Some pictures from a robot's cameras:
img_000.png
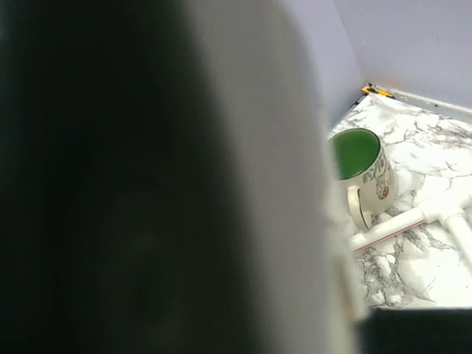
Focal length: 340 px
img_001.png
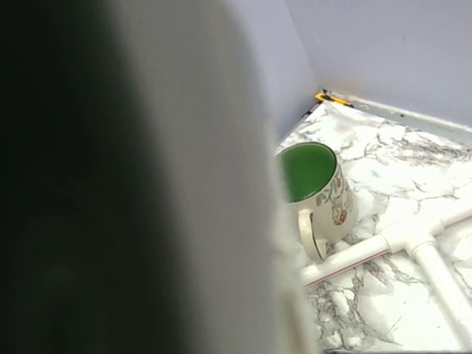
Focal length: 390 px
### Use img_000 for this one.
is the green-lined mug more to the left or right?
right

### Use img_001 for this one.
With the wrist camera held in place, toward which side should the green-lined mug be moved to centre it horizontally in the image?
left

